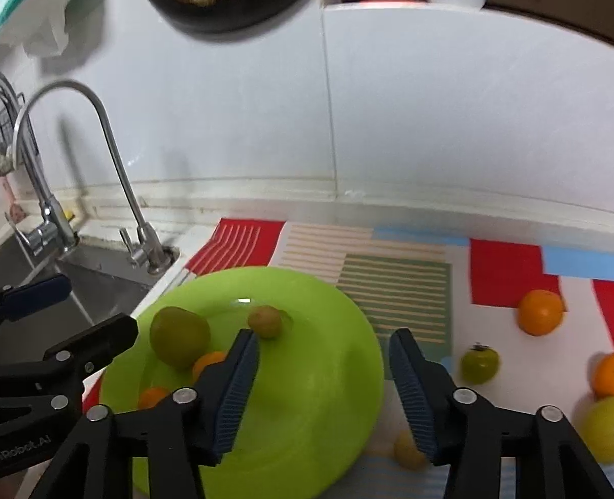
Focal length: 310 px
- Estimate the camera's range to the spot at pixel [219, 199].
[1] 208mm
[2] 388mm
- 2
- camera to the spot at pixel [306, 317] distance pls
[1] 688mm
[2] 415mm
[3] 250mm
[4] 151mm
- 3
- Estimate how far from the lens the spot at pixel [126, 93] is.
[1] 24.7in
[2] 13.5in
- 2
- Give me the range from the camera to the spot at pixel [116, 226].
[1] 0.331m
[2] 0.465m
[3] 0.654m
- 2
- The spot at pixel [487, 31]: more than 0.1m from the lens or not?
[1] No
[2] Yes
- 2
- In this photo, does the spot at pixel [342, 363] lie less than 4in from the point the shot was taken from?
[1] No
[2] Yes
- 1
